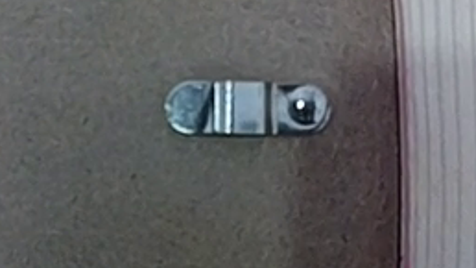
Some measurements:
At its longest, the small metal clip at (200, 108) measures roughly 2.6 cm.
